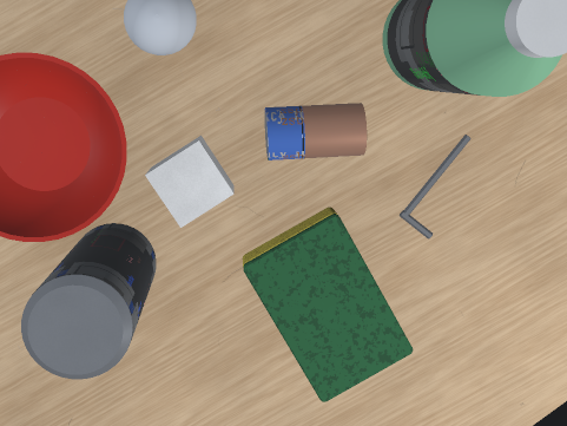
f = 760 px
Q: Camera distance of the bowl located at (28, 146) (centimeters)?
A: The z-distance from the camera to the bowl located at (28, 146) is 47.6 centimetres.
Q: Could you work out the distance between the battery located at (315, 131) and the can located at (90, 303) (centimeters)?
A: The segment joining the battery located at (315, 131) and the can located at (90, 303) has a length of 17.3 centimetres.
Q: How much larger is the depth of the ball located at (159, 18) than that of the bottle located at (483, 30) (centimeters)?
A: The range offset of the ball located at (159, 18) beyond the bottle located at (483, 30) is 9.5 centimetres.
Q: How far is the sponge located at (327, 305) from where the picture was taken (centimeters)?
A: The sponge located at (327, 305) appears at a camera distance of 48.1 centimetres.
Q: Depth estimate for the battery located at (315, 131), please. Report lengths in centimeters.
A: Judging by eye, the battery located at (315, 131) is 45.8 centimetres from the camera.
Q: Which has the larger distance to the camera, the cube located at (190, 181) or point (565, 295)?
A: When the cube located at (190, 181) and point (565, 295) are compared by camera distance, the farther is point (565, 295).
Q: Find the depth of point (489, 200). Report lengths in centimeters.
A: The picture puts point (489, 200) at a depth of 50.8 centimetres.
